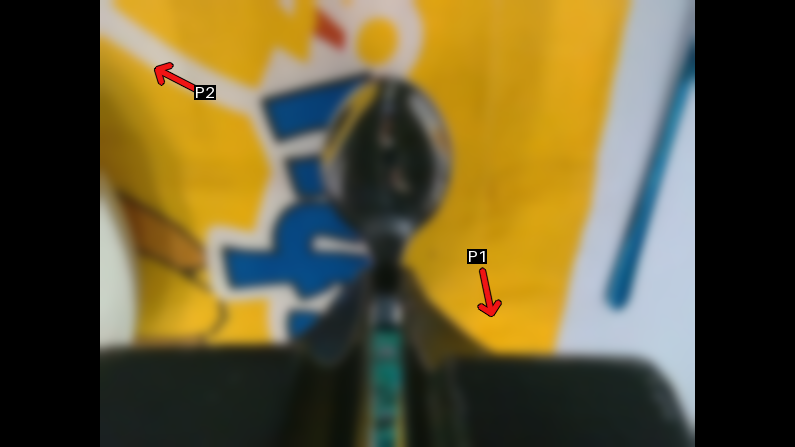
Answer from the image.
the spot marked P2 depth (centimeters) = 13.6
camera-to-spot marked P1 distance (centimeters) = 18.2
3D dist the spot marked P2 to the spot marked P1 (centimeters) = 17.8
